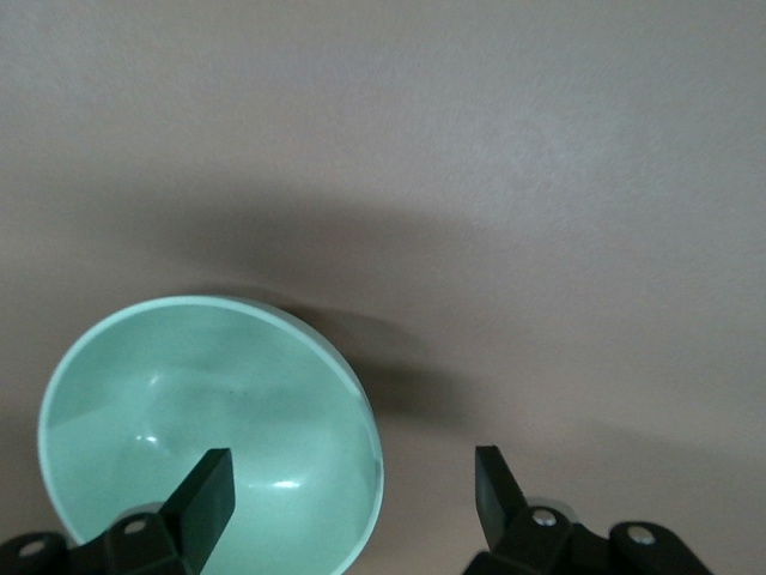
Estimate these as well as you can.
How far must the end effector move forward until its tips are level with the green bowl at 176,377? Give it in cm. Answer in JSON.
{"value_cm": 5.3}

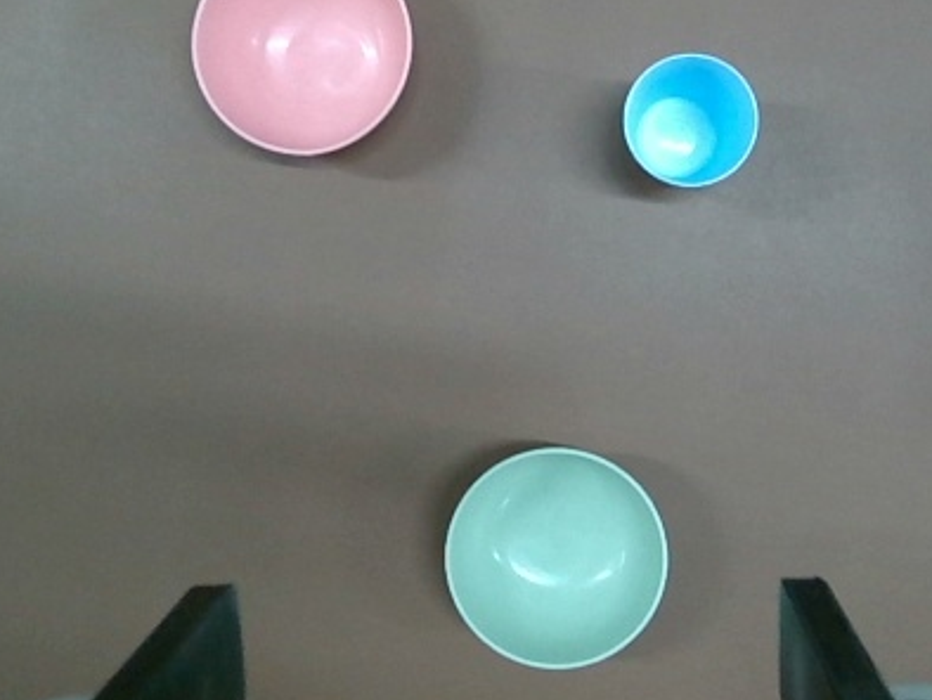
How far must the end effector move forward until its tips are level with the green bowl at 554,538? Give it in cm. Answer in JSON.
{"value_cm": 41.6}

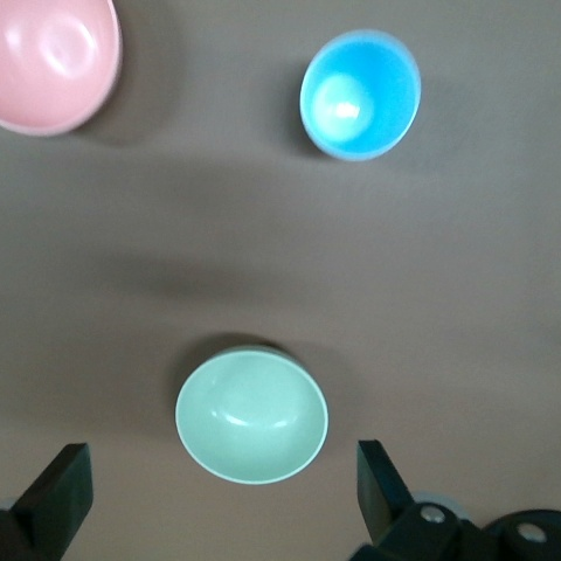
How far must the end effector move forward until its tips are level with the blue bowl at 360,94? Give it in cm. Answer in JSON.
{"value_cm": 21.1}

